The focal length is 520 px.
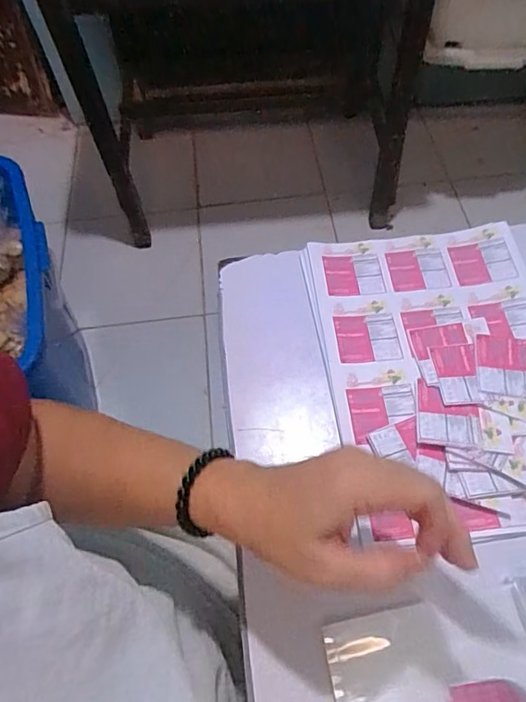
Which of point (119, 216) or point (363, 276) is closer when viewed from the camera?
point (363, 276)

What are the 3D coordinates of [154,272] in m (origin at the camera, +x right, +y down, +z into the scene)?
(-0.327, -0.243, 1.570)

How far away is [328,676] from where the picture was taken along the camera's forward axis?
14.09 inches

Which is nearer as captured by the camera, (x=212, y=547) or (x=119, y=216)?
(x=212, y=547)

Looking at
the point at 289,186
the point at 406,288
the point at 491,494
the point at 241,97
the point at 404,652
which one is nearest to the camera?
the point at 404,652

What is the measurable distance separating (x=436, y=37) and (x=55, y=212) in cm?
121.6

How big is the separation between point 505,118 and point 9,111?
5.562 feet

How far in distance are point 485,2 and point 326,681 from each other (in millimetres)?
1217

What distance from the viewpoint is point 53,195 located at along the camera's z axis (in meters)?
1.675

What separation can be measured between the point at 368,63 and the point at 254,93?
0.332m

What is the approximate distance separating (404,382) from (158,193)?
1.457 meters

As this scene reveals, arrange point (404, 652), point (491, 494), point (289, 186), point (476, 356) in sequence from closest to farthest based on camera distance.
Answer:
1. point (404, 652)
2. point (491, 494)
3. point (476, 356)
4. point (289, 186)

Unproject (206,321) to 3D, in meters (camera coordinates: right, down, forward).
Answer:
(-0.150, -0.084, 1.398)

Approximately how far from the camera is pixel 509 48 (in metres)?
1.115

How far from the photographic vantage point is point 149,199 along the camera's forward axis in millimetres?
1723

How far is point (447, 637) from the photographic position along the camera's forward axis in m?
0.361

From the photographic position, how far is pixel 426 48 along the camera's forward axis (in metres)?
1.102

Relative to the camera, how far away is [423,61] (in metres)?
1.158

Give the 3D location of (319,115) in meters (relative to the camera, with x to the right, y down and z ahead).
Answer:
(0.171, -0.712, 1.509)

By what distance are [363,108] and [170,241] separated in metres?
0.691

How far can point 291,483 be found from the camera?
30.4cm

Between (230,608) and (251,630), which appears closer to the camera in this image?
(251,630)

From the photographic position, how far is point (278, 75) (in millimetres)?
1360
